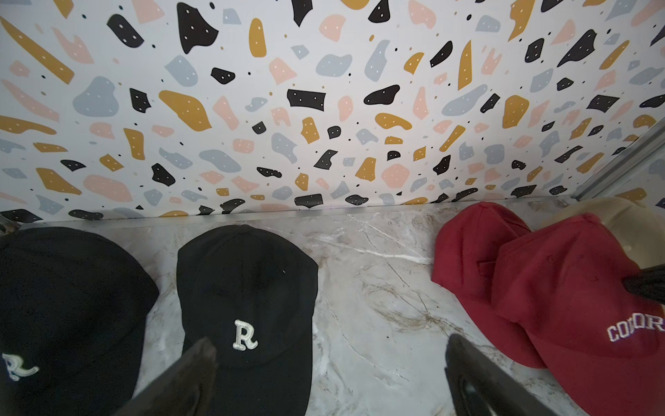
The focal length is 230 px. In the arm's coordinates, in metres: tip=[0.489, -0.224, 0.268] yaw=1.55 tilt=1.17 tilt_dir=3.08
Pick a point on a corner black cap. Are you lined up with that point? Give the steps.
Corner black cap: at (65, 306)
Spot straight below the gripper: (310, 400)
Offset right in the picture: about -0.270 m
Offset up in the picture: about 0.070 m
Picture right, in the arm's axes = (cos(yaw), sin(yaw)) = (cos(1.55), sin(1.55)) = (0.021, 1.000)
Picture up, in the arm's axes = (-sin(yaw), cos(yaw)) = (-1.000, 0.021)
Move = offset right * picture right + offset up * picture up = -0.270 * (0.021, 1.000) + 0.070 * (-1.000, 0.021) = (-0.076, -0.269) m
Target = tip + move = (0.489, -0.224) + (-0.076, -0.269) = (0.413, -0.493) m
Length of the move = sqrt((-0.076)^2 + (-0.269)^2) = 0.280 m
Lined up (within 0.02 m)? 0.280 >= 0.02, so no
